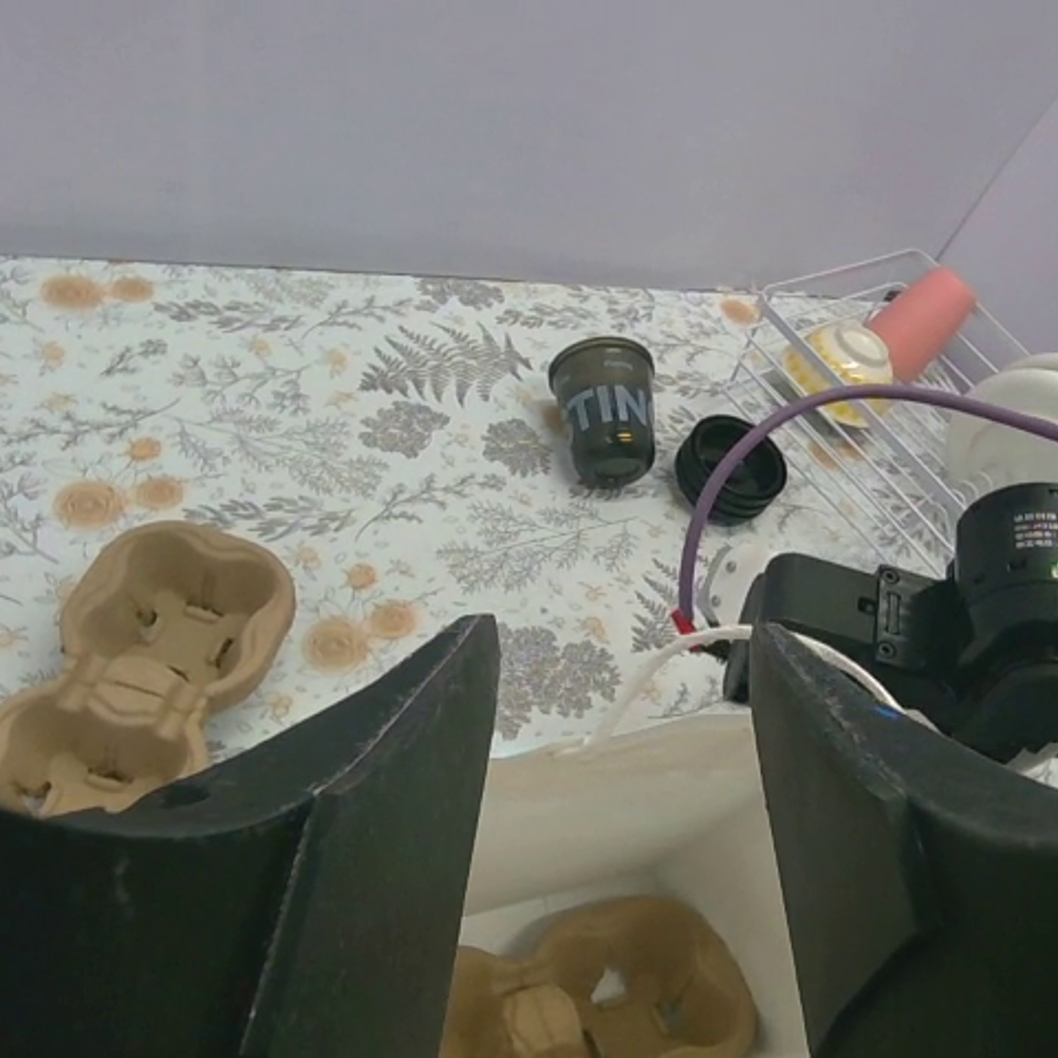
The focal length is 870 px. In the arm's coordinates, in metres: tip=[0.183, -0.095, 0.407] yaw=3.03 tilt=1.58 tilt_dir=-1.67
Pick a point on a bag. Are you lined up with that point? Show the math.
Bag: at (653, 810)
Spot straight below the gripper: (346, 1046)
Offset right in the image ≈ 0.093 m
Offset up in the image ≈ 0.069 m
Image right, in the arm's axes = (cos(yaw), sin(yaw)) = (cos(3.03), sin(3.03)) = (-0.994, 0.111)
Image up, in the arm's axes = (-sin(yaw), cos(yaw)) = (-0.111, -0.994)
Move = offset right × image right + offset up × image up = 0.093 × (-0.994, 0.111) + 0.069 × (-0.111, -0.994) = (-0.100, -0.058) m
Target = tip + move = (0.183, -0.095) + (-0.100, -0.058) = (0.083, -0.153) m
Length of the move = √((-0.100)² + (-0.058)²) = 0.116 m
Lined up (within 0.02 m)? 0.116 ≥ 0.02, so no
